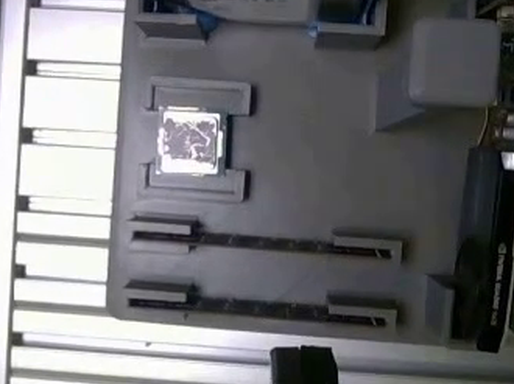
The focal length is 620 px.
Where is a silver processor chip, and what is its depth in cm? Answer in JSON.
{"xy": [190, 132], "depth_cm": 33.2}
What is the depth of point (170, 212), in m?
0.343
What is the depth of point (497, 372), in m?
0.345
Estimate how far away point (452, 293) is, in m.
0.306
